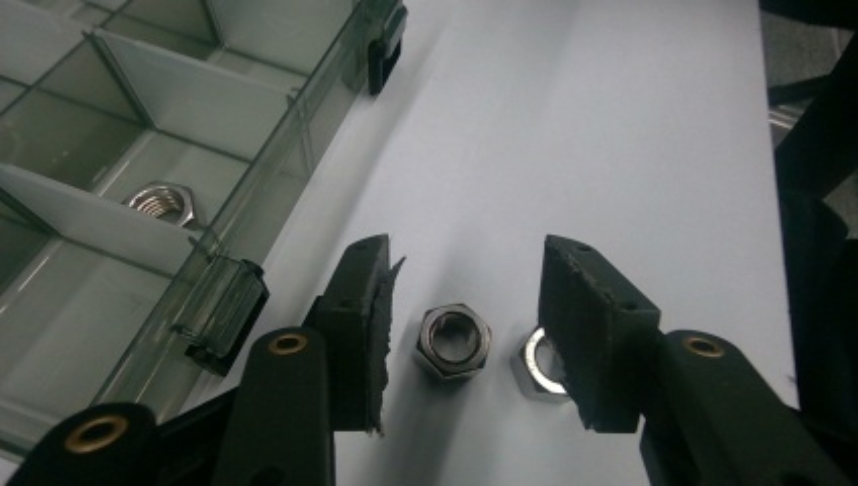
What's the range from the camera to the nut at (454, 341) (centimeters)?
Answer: About 13.7 centimeters.
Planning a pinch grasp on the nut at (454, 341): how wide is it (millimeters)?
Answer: It measures about 20 millimeters.
